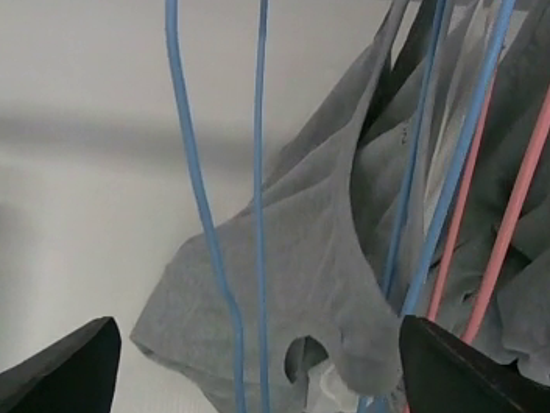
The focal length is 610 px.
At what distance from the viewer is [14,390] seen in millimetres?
94

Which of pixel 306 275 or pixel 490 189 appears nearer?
pixel 306 275

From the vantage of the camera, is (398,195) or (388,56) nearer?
(398,195)

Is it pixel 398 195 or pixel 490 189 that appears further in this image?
pixel 490 189

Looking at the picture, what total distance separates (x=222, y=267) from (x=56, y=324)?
0.18 m

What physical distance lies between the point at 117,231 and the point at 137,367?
13.3 centimetres

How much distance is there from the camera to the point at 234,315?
462mm

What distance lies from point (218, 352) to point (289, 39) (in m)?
0.35

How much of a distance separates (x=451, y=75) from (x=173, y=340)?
1.087 ft

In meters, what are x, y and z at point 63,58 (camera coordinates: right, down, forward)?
(-0.225, -0.156, 0.654)

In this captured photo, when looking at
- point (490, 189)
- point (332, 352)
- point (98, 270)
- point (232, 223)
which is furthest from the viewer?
point (98, 270)

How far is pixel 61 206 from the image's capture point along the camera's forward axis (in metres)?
0.59

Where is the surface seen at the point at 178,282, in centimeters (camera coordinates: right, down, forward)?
(-8.5, 6.7, 52.8)

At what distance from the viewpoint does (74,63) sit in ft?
2.14

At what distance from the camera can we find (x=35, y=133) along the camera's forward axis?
0.62m

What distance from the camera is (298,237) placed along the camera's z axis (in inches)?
16.03

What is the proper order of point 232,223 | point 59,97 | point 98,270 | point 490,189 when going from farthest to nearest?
1. point 59,97
2. point 98,270
3. point 232,223
4. point 490,189

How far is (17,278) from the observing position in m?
0.56

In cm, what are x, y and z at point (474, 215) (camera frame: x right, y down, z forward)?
(16.8, 0.9, 51.6)

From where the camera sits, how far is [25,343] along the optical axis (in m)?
0.54

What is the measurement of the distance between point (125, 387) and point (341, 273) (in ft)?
1.08

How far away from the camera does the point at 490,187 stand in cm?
48.1

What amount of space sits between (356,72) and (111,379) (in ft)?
1.16
